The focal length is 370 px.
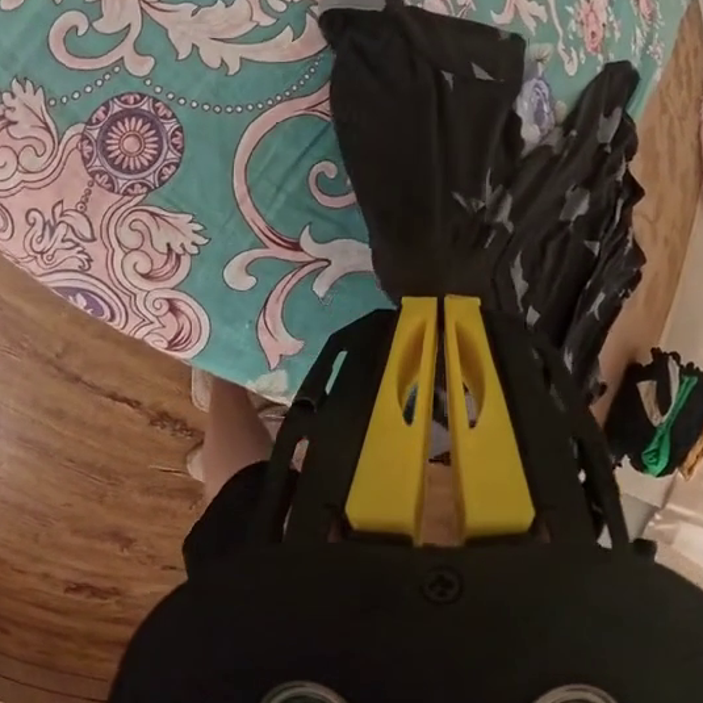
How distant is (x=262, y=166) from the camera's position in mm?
193

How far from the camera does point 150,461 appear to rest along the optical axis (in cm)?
83.6

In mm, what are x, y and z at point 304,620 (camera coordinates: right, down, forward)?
(-9, 41, 50)

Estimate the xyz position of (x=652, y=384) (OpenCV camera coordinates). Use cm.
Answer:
(83.6, 12.3, 81.7)

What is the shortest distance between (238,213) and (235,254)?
2.3 centimetres

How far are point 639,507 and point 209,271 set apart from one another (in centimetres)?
170.8

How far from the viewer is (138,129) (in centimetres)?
15.2

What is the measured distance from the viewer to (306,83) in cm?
18.7

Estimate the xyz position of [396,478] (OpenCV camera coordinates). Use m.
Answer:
(0.008, 0.026, 0.073)

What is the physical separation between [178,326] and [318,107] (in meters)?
0.153

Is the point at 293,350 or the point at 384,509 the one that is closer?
the point at 384,509

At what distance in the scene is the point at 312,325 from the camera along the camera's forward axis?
0.247 meters

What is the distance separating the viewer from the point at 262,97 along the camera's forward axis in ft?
0.584

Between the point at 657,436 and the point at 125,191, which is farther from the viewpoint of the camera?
the point at 657,436

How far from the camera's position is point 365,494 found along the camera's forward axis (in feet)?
0.235

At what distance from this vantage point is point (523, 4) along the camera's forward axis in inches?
9.45

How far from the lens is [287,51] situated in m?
0.173

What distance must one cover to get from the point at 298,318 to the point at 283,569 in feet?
0.635

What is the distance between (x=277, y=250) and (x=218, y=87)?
9.9 cm

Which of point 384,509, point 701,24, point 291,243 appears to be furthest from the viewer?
point 701,24

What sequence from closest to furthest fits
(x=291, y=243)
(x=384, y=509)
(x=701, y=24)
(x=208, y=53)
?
(x=384, y=509) → (x=208, y=53) → (x=291, y=243) → (x=701, y=24)
